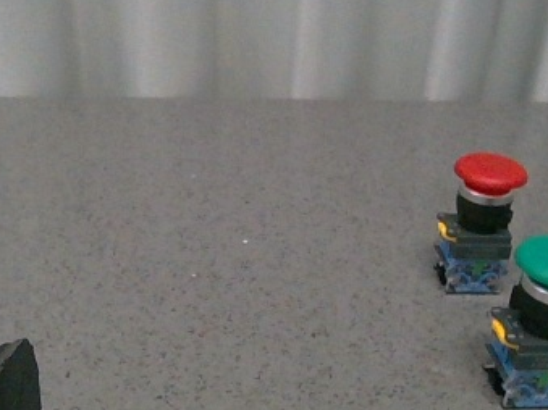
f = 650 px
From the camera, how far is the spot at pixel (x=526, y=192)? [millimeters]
505 mm.

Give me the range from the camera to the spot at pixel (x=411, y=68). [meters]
0.685 m.

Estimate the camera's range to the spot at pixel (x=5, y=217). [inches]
17.3 in.

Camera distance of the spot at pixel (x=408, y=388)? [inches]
12.2 in.

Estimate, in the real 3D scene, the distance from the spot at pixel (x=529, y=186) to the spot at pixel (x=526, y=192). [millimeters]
12 mm.

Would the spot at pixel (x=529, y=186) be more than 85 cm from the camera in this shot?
No.

